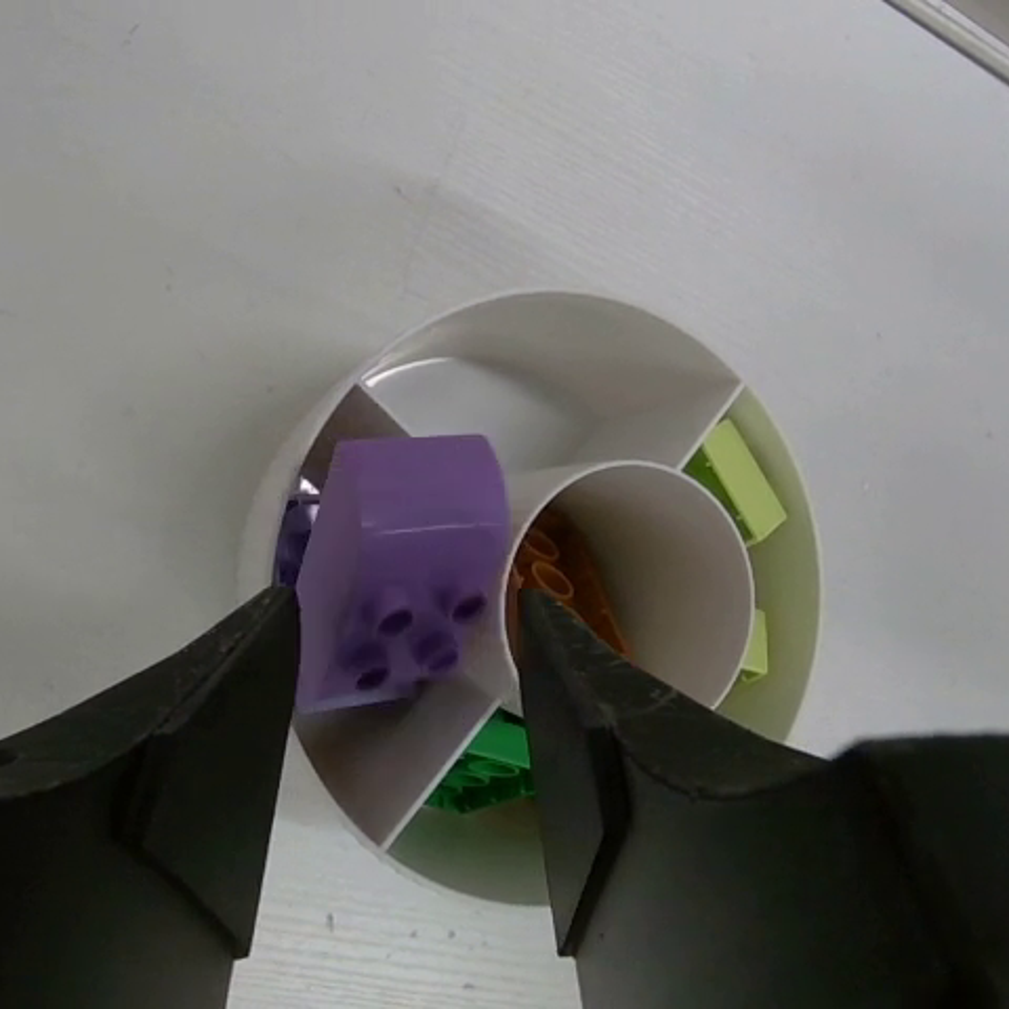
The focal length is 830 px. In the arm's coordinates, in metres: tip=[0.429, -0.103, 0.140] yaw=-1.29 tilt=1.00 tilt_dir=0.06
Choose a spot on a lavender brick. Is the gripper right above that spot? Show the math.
Lavender brick: pixel (408, 566)
Spot straight below the gripper: (396, 605)
Gap right in the image ~ 0.001 m
Gap up in the image ~ 0.007 m
Image right, in the arm's axes = (cos(yaw), sin(yaw)) = (cos(-1.29), sin(-1.29)) = (0.277, -0.961)
Image up, in the arm's axes = (-sin(yaw), cos(yaw)) = (0.961, 0.277)
Move = gap right * image right + gap up * image up = 0.001 * (0.277, -0.961) + 0.007 * (0.961, 0.277) = (0.007, 0.001) m
Target = tip + move = (0.429, -0.103) + (0.007, 0.001) = (0.436, -0.102) m
Length of the move = sqrt(0.007**2 + 0.001**2) = 0.007 m
Lined up (within 0.02 m)? 0.007 < 0.02, so yes
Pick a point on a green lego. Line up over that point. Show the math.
Green lego: pixel (492, 768)
Spot straight below the gripper: (396, 605)
Gap right in the image ~ 0.039 m
Gap up in the image ~ -0.042 m
Image right, in the arm's axes = (cos(yaw), sin(yaw)) = (cos(-1.29), sin(-1.29)) = (0.277, -0.961)
Image up, in the arm's axes = (-sin(yaw), cos(yaw)) = (0.961, 0.277)
Move = gap right * image right + gap up * image up = 0.039 * (0.277, -0.961) + (-0.042) * (0.961, 0.277) = (-0.030, -0.049) m
Target = tip + move = (0.429, -0.103) + (-0.030, -0.049) = (0.399, -0.152) m
Length of the move = sqrt((-0.030)**2 + (-0.049)**2) = 0.057 m
Lined up before moving (within 0.02 m)? 0.057 >= 0.02, so no
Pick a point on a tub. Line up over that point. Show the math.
Tub: pixel (558, 316)
Spot straight below the gripper: (396, 605)
Gap right in the image ~ 0.051 m
Gap up in the image ~ 0.070 m
Image right, in the arm's axes = (cos(yaw), sin(yaw)) = (cos(-1.29), sin(-1.29)) = (0.277, -0.961)
Image up, in the arm's axes = (-sin(yaw), cos(yaw)) = (0.961, 0.277)
Move = gap right * image right + gap up * image up = 0.051 * (0.277, -0.961) + 0.070 * (0.961, 0.277) = (0.081, -0.030) m
Target = tip + move = (0.429, -0.103) + (0.081, -0.030) = (0.510, -0.133) m
Length of the move = sqrt(0.081**2 + (-0.030)**2) = 0.086 m
Lined up before moving (within 0.02 m)? 0.086 >= 0.02, so no
